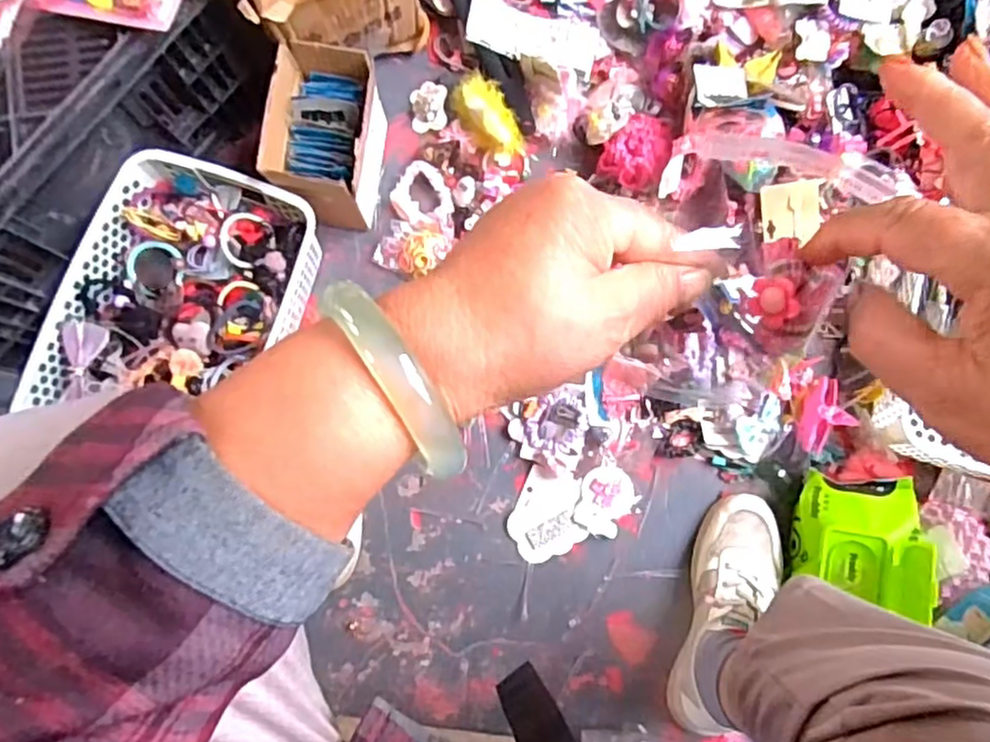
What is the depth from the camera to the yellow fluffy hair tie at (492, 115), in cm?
75.3
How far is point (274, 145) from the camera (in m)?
0.649
